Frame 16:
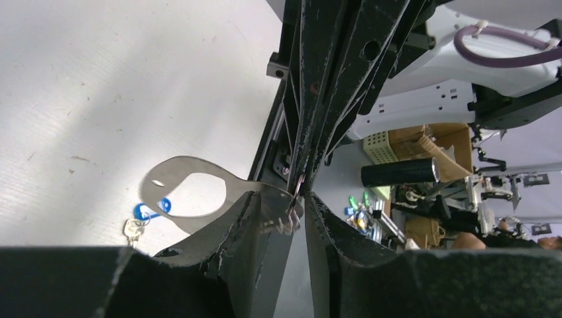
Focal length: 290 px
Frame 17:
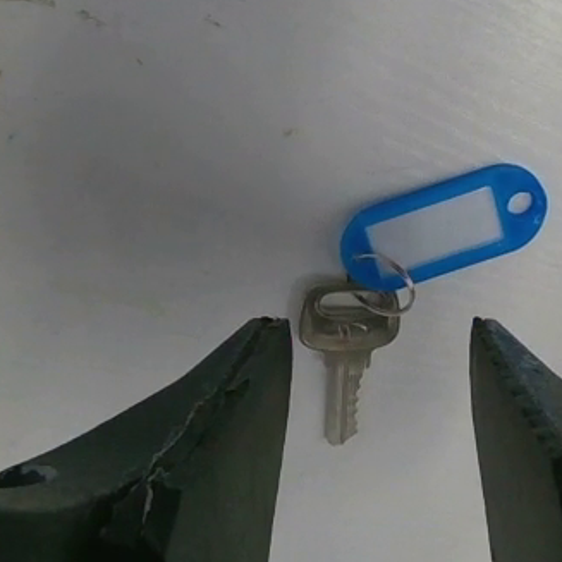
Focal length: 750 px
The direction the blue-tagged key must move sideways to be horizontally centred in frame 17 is left.
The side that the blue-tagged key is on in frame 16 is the left.
